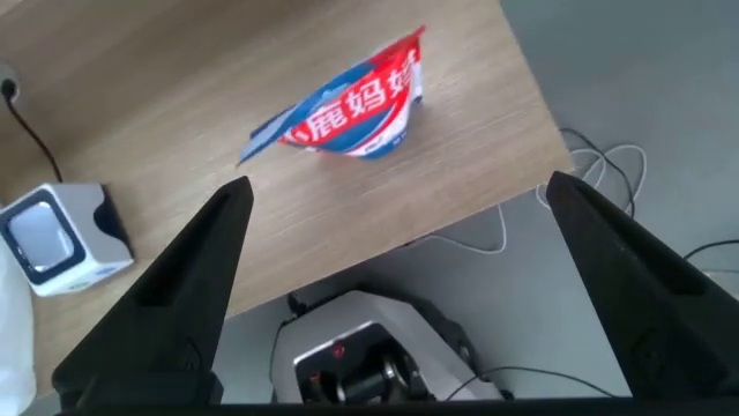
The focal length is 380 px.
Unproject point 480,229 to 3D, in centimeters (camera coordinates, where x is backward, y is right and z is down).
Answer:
(-115.8, 34.6, 7.0)

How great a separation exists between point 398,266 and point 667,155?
0.837 metres

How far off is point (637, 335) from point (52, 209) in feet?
1.721

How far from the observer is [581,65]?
1095 mm

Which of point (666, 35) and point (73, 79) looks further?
point (666, 35)

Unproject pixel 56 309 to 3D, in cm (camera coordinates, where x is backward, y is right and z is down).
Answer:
(-49.0, -40.8, 13.4)

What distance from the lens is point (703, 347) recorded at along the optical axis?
6.3 cm

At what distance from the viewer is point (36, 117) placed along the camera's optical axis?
0.494 m

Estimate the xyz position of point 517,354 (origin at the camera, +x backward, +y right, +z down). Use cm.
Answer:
(-114.4, 45.6, 44.9)

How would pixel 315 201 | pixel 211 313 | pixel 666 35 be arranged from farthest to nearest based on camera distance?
pixel 666 35
pixel 315 201
pixel 211 313

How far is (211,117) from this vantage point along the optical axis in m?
0.447

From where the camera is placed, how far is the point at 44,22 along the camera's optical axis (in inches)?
19.21

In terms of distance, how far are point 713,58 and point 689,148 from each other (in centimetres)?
24.5

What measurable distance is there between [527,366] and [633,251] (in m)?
1.234

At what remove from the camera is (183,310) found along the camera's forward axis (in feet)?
0.252

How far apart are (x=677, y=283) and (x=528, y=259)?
1.143m

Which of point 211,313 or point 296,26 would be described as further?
point 296,26

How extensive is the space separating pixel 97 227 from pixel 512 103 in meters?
0.487

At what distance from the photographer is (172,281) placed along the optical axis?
0.081m

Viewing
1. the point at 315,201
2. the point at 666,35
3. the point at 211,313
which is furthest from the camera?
the point at 666,35

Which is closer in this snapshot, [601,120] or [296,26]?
[296,26]

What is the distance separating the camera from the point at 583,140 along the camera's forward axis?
109.9 cm

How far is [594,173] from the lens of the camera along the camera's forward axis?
3.589 feet
